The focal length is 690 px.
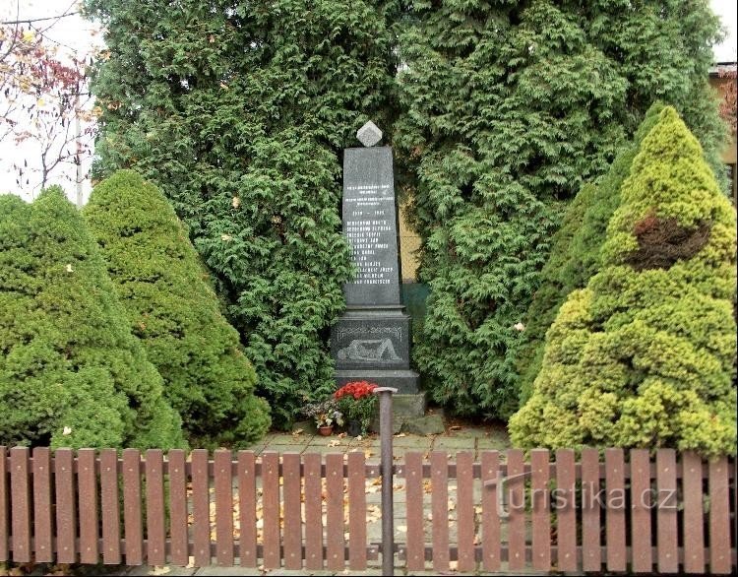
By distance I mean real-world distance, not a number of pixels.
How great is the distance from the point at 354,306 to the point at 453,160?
207cm

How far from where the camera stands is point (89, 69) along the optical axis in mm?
9055

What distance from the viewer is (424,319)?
8516 mm

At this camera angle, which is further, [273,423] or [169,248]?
[273,423]

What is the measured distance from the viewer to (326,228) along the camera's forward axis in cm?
820

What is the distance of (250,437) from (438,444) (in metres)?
1.92

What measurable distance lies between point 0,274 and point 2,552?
5.81ft

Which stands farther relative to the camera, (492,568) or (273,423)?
(273,423)

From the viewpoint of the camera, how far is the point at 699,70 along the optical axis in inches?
320

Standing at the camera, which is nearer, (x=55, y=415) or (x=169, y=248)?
(x=55, y=415)

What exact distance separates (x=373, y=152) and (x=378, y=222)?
852 mm

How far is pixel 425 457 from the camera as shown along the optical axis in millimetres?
6684

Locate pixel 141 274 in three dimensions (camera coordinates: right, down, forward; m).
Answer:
(-2.12, -0.13, 6.40)

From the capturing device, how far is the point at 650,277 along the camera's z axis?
4.16 metres

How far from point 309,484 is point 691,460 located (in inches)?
83.8

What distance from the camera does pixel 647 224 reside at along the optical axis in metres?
4.19

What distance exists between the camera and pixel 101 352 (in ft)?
15.4

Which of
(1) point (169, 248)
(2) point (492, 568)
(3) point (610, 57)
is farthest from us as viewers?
(3) point (610, 57)

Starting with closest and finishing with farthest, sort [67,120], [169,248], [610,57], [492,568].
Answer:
[492,568] → [169,248] → [610,57] → [67,120]

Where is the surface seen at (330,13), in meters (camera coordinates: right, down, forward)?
(-0.46, -3.26, 8.14)

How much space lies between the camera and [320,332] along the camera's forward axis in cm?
846

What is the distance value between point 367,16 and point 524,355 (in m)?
4.43

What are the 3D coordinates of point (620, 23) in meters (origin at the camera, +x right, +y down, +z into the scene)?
(2.81, -2.96, 7.69)
